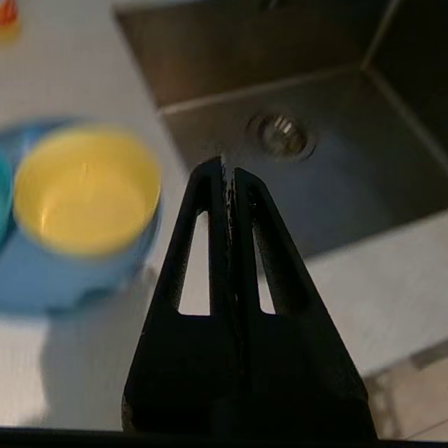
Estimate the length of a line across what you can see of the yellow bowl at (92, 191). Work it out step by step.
Real size ≈ 11.7 cm
Edge pixels: (13, 191), (159, 191)
Size in the image = 159 - 13 = 146 px
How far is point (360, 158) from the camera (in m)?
0.758
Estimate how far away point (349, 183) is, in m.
0.730
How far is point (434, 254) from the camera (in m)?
0.422
